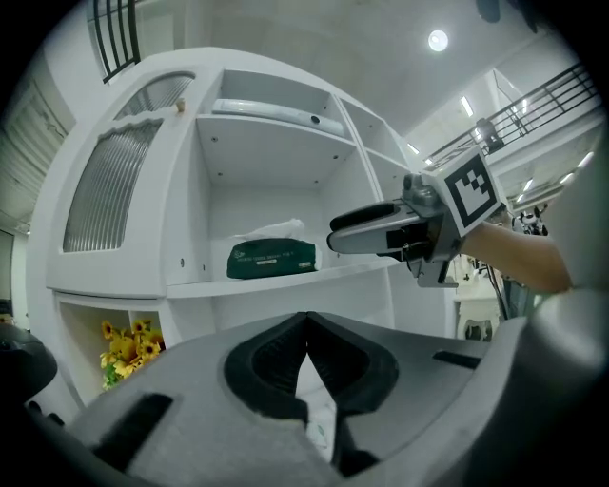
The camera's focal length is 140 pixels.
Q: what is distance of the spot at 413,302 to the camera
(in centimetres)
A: 48
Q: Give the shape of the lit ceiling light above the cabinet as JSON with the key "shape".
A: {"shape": "round"}
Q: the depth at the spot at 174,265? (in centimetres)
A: 16
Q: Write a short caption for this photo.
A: Grippers facing a white cabinet with a tissue pack
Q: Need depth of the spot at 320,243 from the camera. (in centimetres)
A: 50
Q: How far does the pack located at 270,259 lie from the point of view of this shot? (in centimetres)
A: 22
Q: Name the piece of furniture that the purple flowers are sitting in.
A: The flowers are yellow, not purple, and they sit in a white cabinet.
